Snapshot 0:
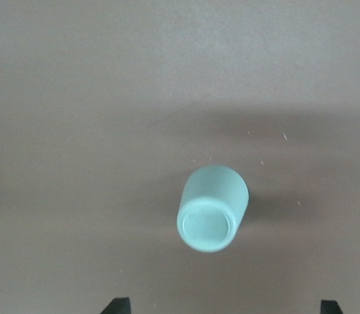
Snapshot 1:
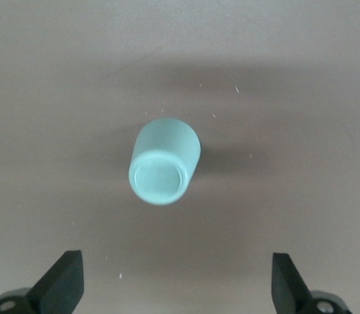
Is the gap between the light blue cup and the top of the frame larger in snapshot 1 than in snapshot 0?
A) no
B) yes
A) no

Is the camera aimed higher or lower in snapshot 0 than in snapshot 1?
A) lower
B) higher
B) higher

